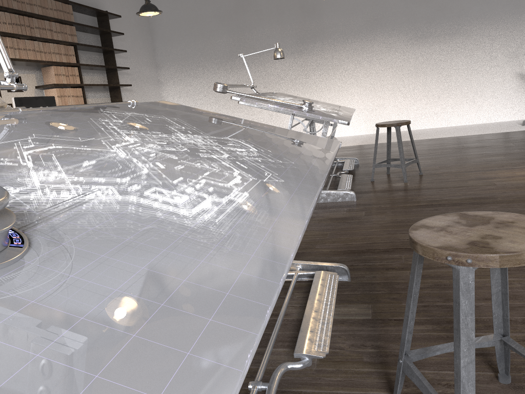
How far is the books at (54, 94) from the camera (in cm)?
571.3
